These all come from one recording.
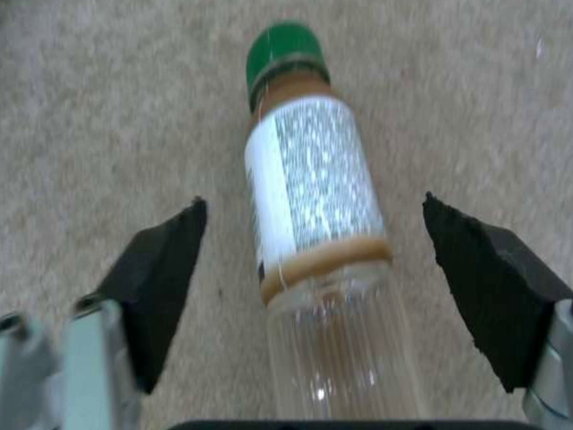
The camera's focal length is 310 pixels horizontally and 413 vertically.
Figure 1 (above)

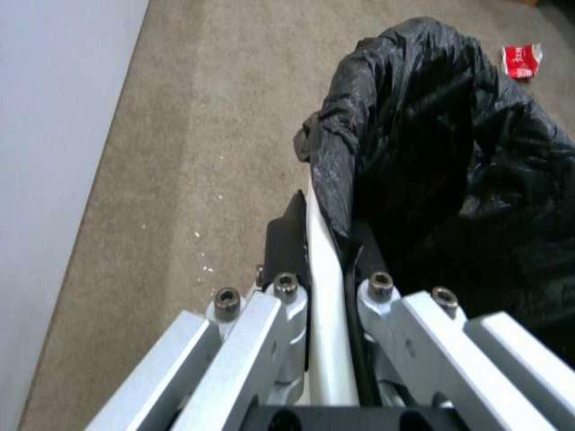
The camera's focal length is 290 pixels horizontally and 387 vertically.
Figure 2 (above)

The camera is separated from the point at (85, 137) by forty-six centimetres.
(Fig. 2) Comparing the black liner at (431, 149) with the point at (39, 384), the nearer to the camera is the black liner at (431, 149).
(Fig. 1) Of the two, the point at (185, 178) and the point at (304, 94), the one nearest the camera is the point at (304, 94).
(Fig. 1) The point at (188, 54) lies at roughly nineteen centimetres from the camera.
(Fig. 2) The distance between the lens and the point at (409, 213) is twenty centimetres.
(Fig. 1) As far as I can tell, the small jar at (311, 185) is twelve centimetres from the camera.
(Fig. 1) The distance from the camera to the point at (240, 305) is fifteen centimetres.
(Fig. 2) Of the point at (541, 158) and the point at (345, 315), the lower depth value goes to the point at (345, 315).
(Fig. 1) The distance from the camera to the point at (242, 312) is fifteen centimetres.
